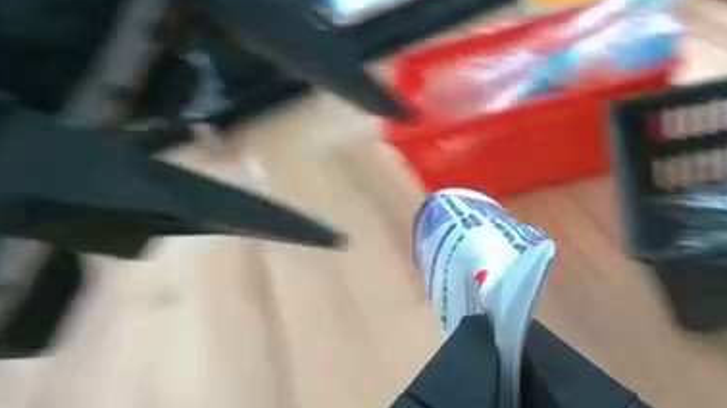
- camera range to point 433,60: 0.404 metres
- camera range to point 310,303: 0.328 metres
- camera range to point 97,385: 0.339 metres
